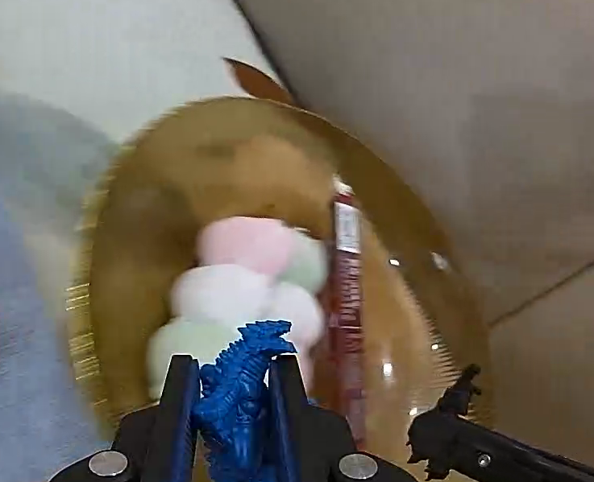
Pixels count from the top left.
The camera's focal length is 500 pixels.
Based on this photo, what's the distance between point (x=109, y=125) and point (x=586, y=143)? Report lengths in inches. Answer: 12.5 inches.
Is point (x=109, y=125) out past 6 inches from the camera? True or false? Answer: True.
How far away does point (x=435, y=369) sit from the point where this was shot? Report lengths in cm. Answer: 33.9 centimeters.
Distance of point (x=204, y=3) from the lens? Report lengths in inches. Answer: 15.0 inches.
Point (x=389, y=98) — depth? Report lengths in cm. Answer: 36.6 centimeters.
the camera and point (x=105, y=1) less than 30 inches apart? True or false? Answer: True.
